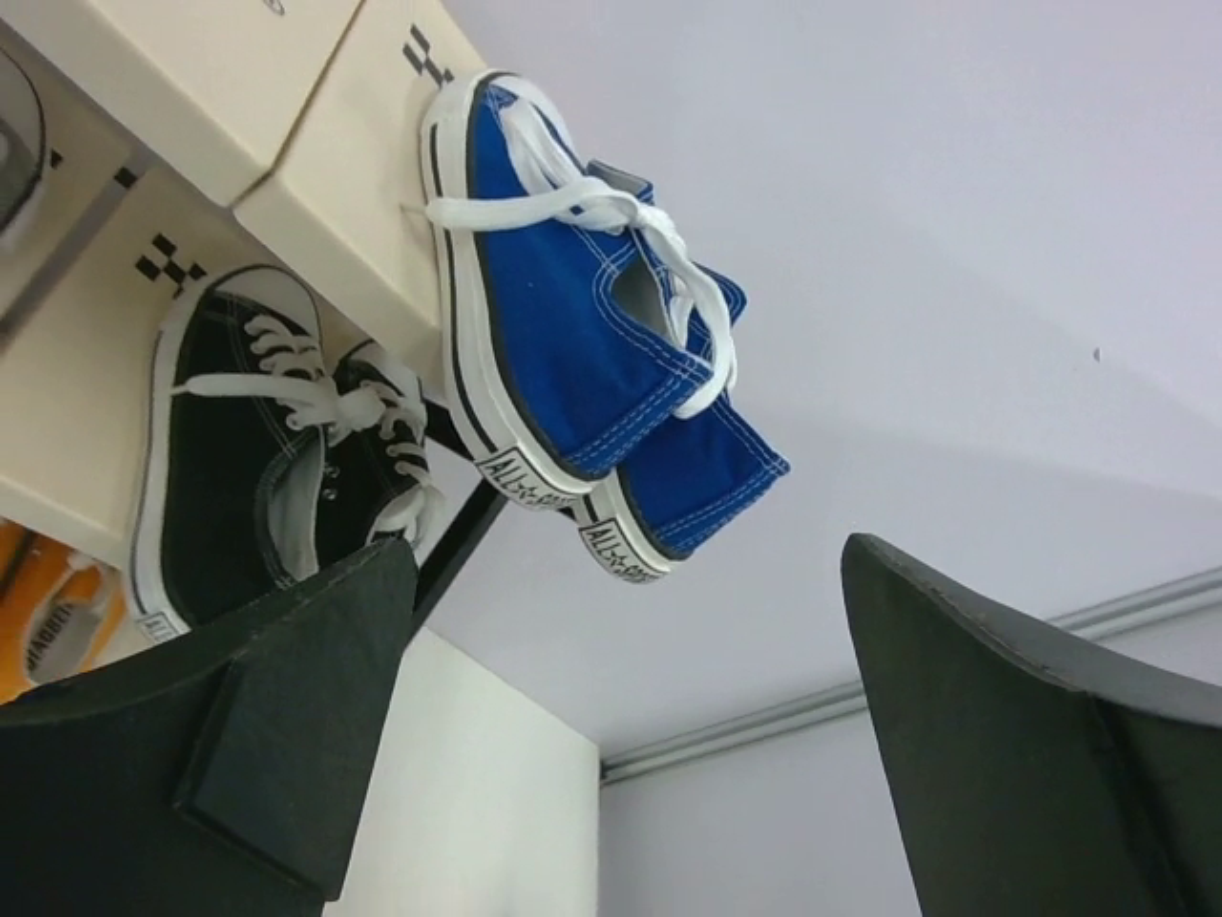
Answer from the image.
Q: How wide should I open the fingers to get around the blue shoe at (569, 363)? Measure in cm.
A: About 8.7 cm.
